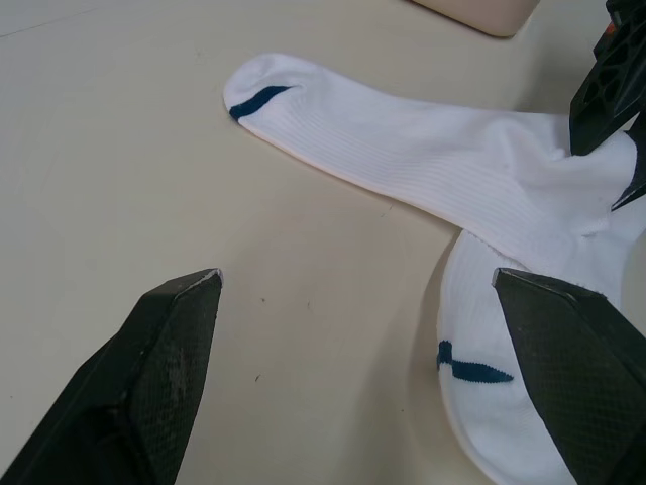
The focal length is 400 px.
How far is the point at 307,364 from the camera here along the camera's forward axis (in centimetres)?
14.0

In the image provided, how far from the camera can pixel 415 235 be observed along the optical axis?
0.19 m

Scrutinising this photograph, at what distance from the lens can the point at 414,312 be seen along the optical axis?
0.533 feet

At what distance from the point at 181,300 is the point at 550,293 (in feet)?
0.24

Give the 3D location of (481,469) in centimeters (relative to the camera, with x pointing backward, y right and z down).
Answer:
(-12.5, 5.1, 7.3)

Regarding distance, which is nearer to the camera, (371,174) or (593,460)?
(593,460)

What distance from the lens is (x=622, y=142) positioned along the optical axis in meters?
0.19

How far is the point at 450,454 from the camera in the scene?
0.13 meters

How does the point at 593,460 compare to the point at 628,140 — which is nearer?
the point at 593,460

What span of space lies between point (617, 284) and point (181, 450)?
0.680 feet

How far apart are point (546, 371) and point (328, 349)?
3.17 inches

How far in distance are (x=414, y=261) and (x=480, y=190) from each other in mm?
56

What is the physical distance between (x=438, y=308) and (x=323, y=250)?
0.178 ft

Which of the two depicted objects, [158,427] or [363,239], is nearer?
[158,427]

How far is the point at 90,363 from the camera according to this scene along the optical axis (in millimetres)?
61

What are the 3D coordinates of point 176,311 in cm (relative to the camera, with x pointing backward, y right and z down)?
(-7.1, -2.6, 1.3)

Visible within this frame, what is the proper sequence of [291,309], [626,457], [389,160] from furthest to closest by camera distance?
[389,160] > [291,309] > [626,457]

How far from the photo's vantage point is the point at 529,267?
183 mm

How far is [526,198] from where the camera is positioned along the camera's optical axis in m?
0.20

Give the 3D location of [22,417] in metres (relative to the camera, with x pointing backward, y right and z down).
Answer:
(-0.113, -0.087, 0.051)

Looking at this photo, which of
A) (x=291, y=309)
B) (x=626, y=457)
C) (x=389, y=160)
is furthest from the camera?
(x=389, y=160)

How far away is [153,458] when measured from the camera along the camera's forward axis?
0.199ft

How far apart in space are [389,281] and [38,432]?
0.13 meters
